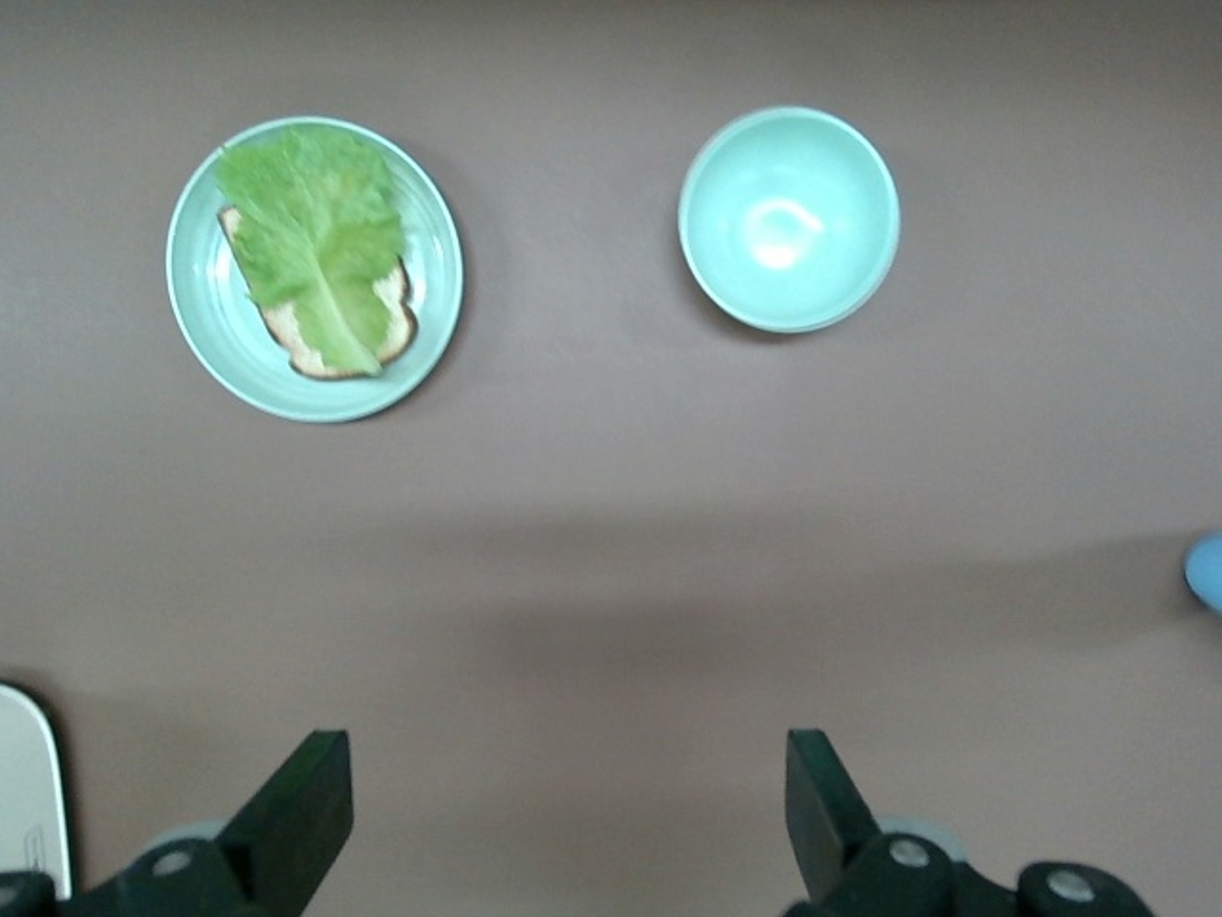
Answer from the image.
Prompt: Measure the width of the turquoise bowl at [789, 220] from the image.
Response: 13.4 centimetres

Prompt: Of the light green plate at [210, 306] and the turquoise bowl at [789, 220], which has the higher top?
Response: the turquoise bowl

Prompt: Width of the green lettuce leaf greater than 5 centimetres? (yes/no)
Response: yes

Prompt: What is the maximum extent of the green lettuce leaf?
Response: 16.3 centimetres

